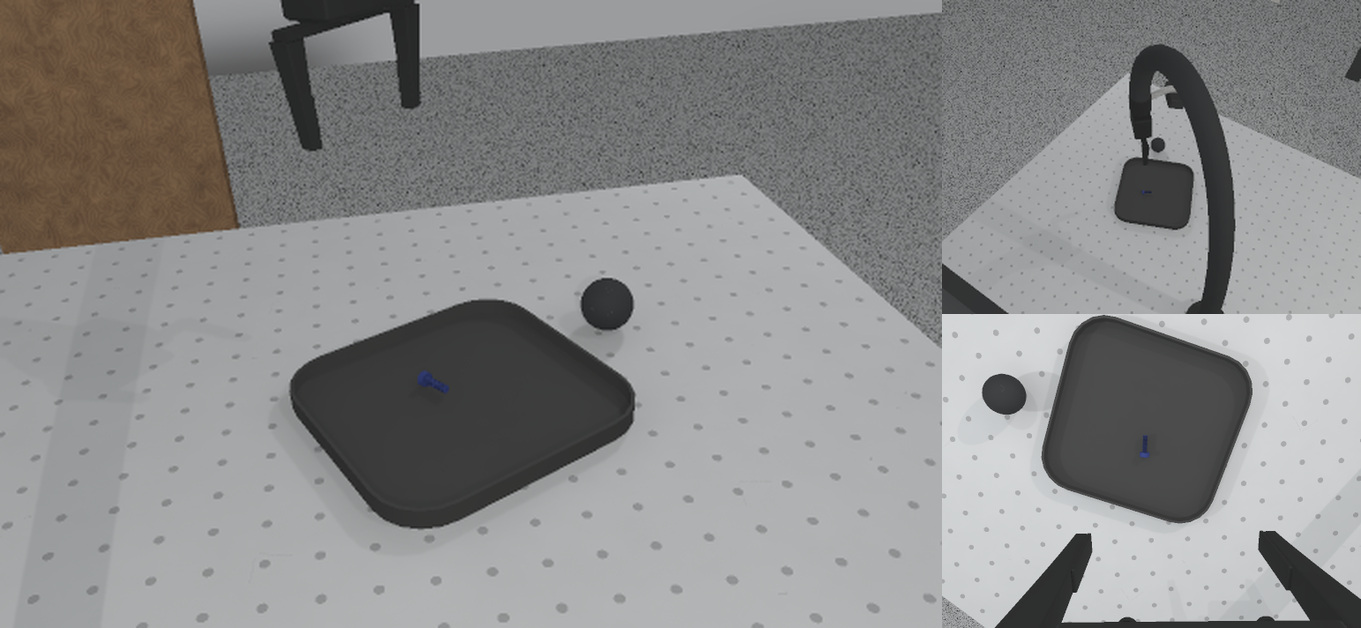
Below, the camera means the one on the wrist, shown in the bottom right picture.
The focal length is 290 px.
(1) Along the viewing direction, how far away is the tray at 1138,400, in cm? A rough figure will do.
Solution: It's roughly 33 cm from the lens.
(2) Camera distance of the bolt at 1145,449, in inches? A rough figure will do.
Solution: Maybe 13 in.
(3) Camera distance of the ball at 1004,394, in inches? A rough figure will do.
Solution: The ball at 1004,394 sits about 11 in away.
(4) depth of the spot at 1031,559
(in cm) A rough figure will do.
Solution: 37 cm or so.
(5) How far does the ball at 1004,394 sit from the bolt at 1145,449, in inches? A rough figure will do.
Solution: My estimate is 6 in.
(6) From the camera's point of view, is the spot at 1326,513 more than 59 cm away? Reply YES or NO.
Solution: NO
